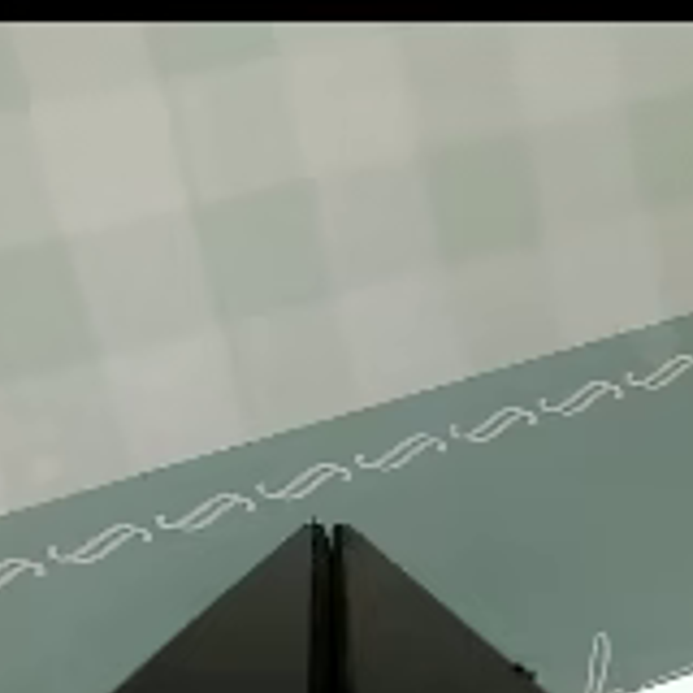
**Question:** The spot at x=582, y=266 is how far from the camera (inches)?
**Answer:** 14.4in, roughly.

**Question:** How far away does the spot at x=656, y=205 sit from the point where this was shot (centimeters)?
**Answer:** Roughly 37.1cm from the viewpoint.

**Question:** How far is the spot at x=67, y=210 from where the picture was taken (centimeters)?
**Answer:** I'd say 32.0cm.

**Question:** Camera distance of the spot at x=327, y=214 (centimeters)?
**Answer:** 34.1cm.

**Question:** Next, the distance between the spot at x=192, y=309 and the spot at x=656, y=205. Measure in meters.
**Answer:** Estimated: 0.167m.

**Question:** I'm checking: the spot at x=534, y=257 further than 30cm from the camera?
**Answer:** Yep.

